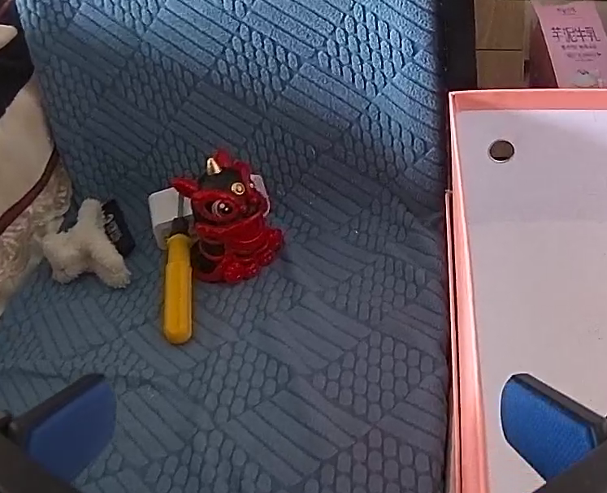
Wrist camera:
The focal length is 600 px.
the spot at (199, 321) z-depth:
41.4 centimeters
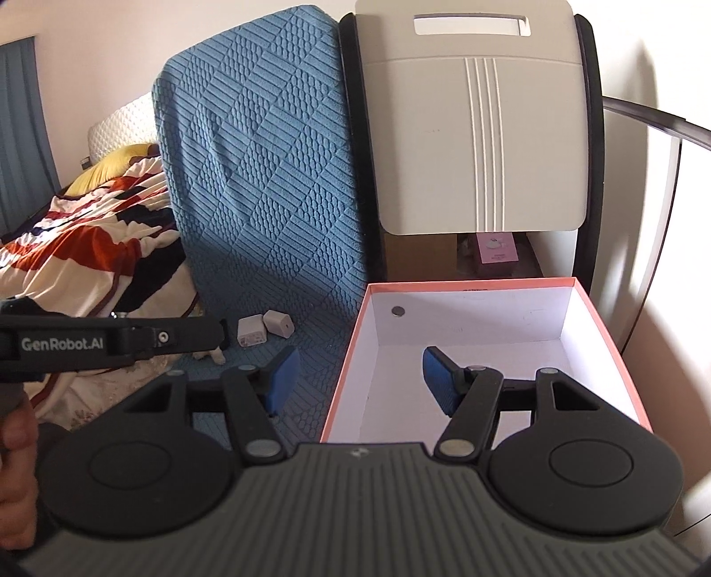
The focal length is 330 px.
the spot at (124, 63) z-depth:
127.4 centimeters
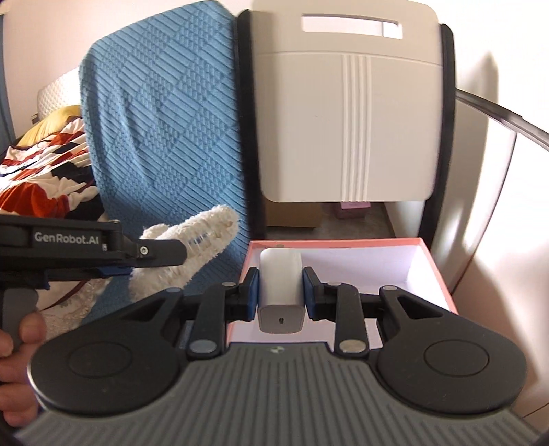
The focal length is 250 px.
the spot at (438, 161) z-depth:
34.3 centimeters
